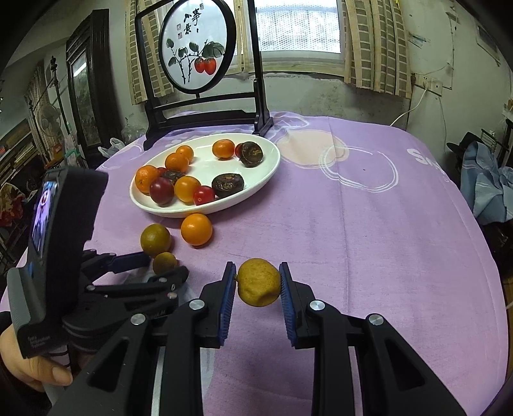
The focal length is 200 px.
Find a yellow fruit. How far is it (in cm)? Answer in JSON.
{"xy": [258, 282], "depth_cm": 10.4}
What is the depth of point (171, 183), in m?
0.263
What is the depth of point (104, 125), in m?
1.068
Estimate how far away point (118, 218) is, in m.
0.270
